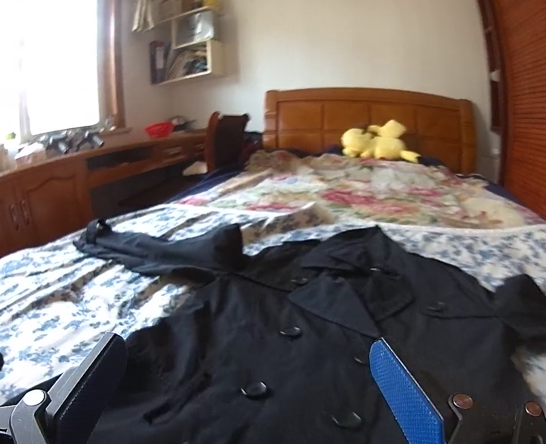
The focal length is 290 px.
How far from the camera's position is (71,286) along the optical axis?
433 millimetres

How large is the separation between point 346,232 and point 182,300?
0.364 meters

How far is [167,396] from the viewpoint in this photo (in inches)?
8.77

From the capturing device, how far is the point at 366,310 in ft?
1.231

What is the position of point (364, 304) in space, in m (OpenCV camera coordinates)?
(0.132, 0.114, 0.391)

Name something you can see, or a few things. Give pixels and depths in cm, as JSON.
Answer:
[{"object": "coat", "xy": [304, 341], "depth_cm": 32.3}, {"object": "headboard", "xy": [366, 121], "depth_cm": 178.5}]

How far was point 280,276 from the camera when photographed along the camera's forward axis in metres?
0.474

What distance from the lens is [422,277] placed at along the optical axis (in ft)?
1.426

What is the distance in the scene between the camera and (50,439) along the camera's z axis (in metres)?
0.043

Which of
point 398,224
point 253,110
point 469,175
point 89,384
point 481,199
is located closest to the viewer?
point 89,384

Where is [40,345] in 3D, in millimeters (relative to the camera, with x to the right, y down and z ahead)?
(-299, 154, 266)

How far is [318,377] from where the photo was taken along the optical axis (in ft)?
0.862

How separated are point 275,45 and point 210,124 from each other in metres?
1.039

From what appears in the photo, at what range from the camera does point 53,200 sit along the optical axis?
0.998m

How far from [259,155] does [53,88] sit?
141.5 centimetres

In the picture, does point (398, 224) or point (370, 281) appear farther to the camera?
point (398, 224)

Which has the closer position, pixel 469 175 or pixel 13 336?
pixel 13 336

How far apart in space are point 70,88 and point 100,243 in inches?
61.91
